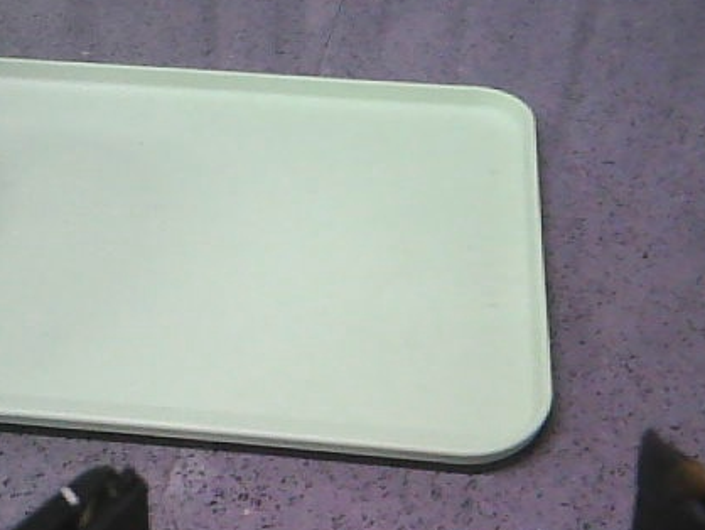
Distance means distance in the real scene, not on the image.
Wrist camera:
[INFO] Distance (pixel (x=105, y=200), pixel (x=252, y=422)): 16.1 cm
[INFO] depth at pixel (x=252, y=422): 31.6 cm
[INFO] Distance (pixel (x=125, y=137), pixel (x=145, y=355)): 16.3 cm
[INFO] range to pixel (x=601, y=32): 57.3 cm
[INFO] depth to pixel (x=145, y=355): 34.3 cm
[INFO] pixel (x=103, y=463) depth: 31.3 cm
[INFO] depth to pixel (x=376, y=287): 37.4 cm
